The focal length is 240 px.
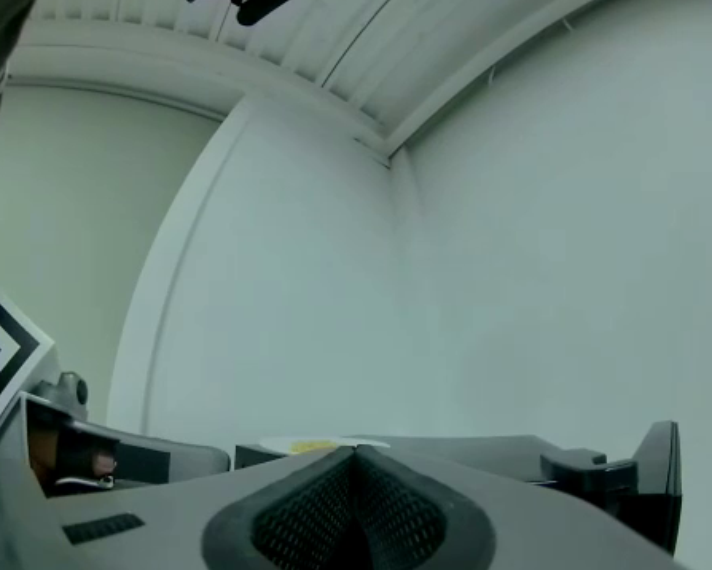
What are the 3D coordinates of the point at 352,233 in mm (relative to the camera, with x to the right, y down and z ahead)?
(-15, -240, 1124)

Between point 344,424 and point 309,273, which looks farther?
point 309,273

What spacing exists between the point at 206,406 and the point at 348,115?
5.657 ft

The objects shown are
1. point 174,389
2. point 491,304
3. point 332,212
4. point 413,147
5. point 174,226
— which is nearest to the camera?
point 174,389

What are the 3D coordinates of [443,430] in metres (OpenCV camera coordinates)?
(0.344, 0.557, 0.792)

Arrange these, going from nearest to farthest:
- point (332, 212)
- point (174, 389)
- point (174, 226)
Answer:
point (174, 389) < point (174, 226) < point (332, 212)

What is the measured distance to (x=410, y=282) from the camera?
44.65 inches

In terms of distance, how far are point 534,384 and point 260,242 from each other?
1042 millimetres

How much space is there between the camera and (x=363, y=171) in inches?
55.90

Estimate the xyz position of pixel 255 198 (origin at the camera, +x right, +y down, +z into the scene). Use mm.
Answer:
(-389, -347, 908)

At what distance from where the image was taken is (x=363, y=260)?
1090 mm

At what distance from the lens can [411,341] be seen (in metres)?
1.013

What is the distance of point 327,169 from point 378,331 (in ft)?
2.856

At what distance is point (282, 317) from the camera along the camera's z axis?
767mm

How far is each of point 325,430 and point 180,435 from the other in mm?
423

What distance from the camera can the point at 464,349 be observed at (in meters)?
0.856

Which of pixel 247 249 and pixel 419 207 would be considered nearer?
pixel 247 249

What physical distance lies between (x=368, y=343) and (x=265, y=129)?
114.4 cm

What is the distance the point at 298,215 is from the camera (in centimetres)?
99.0

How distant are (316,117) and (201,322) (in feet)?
4.673

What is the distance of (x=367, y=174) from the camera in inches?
56.20

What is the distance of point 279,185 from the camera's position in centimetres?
100.3
